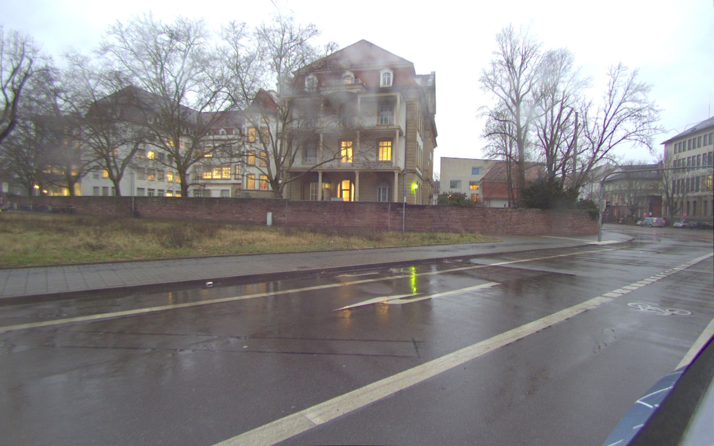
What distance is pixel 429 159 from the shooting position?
56247 mm

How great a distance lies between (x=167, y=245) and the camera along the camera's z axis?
39.7ft

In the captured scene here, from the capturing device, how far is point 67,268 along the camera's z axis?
8.55 m

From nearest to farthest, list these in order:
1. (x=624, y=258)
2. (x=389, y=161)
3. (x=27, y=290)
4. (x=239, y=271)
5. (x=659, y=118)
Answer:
1. (x=27, y=290)
2. (x=239, y=271)
3. (x=624, y=258)
4. (x=659, y=118)
5. (x=389, y=161)

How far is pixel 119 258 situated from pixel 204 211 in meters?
27.4

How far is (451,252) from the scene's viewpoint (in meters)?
15.1

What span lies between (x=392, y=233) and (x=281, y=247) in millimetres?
9661

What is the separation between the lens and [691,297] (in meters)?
7.48

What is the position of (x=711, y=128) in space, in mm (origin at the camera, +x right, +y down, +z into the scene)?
(71018, -17238, 72847)

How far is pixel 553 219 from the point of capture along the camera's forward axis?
3316 centimetres

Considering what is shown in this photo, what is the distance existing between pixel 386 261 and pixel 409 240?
263 inches

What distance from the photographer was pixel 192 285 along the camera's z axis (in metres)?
7.98

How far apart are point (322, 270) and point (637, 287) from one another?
7.68 m

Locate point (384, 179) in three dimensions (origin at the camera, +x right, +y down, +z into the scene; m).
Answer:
(3.84, -4.50, 43.91)

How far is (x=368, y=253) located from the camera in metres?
13.6

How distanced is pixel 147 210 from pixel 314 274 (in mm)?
35532

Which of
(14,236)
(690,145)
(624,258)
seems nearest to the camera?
(14,236)

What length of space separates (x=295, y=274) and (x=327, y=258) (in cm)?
235

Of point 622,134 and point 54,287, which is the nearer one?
point 54,287

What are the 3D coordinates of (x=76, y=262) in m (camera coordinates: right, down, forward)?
(-6.78, 1.04, 9.06)

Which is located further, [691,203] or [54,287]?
[691,203]

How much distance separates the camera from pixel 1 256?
28.8ft

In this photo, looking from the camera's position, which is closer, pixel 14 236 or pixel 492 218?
pixel 14 236
